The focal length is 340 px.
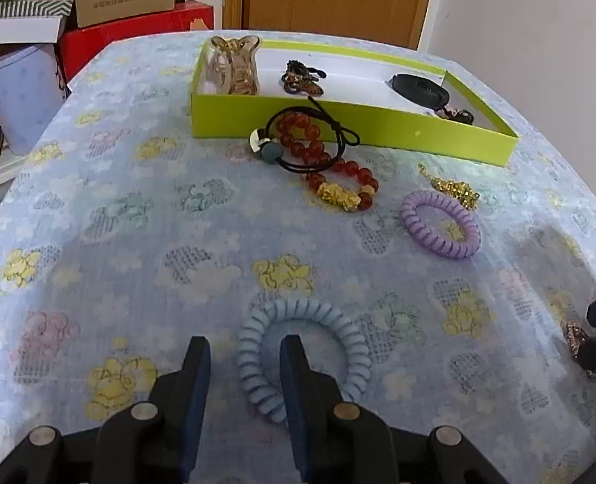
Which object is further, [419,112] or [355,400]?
[419,112]

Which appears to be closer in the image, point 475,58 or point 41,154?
point 41,154

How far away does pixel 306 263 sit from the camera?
0.534ft

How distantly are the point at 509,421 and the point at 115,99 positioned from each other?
363mm

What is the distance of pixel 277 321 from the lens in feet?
0.458

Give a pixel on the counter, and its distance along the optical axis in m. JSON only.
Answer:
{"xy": [115, 265], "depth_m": 0.144}

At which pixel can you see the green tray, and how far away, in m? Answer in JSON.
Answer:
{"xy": [414, 140], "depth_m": 0.247}

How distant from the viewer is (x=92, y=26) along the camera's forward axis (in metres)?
0.567

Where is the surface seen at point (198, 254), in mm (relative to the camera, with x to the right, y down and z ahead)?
(-47, 6, 157)

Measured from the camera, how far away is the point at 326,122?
22.6 cm

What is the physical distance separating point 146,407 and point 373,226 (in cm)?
15.0

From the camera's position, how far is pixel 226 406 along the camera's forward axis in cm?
11.2

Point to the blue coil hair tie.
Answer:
(356, 351)

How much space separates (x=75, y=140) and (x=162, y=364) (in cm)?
19.3

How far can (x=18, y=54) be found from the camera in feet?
1.434

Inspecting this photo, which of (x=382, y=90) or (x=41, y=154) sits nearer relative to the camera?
(x=41, y=154)

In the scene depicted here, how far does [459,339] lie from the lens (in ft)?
0.483

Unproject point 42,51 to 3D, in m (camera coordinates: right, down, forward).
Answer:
(-0.510, -0.415, 0.482)

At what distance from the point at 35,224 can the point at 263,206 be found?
13.3 cm

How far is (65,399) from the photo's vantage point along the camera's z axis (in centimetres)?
9.8
